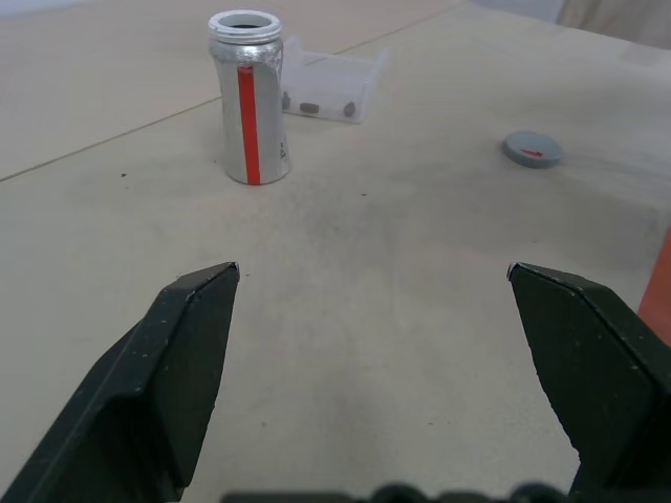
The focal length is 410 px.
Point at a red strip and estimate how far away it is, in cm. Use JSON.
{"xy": [245, 72], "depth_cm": 25.9}
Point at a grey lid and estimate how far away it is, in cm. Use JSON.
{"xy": [527, 149], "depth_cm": 35.8}
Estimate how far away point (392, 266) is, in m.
0.257
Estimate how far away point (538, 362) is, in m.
0.089
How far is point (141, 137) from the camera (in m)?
0.350
